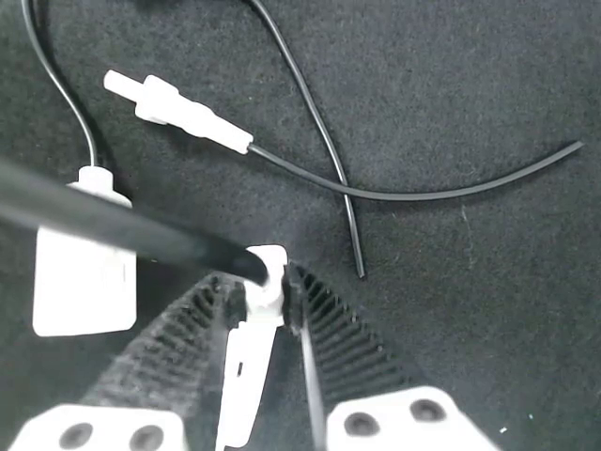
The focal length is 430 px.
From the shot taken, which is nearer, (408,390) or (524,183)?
(408,390)

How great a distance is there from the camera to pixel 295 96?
0.525 feet

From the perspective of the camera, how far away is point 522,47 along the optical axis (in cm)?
15.8

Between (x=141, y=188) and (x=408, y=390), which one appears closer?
(x=408, y=390)

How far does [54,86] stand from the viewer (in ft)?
0.53

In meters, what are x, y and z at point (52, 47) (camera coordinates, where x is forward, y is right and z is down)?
(0.162, -0.092, -0.065)

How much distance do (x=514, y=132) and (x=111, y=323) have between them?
0.518 feet

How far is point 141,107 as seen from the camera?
0.14 metres

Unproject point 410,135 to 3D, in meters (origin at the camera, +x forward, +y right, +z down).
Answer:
(0.159, 0.043, -0.031)

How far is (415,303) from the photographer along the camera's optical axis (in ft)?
0.53

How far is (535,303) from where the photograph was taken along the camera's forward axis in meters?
0.16

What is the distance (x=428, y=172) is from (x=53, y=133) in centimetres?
14.2

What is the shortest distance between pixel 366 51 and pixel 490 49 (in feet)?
0.15

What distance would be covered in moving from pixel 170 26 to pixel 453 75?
10.7cm

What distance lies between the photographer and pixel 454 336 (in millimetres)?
160

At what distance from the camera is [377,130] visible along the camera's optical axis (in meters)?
0.16

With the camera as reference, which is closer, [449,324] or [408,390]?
[408,390]

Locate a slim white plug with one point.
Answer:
[246, 371]

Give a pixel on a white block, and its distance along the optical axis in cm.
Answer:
(83,276), 13.7 cm
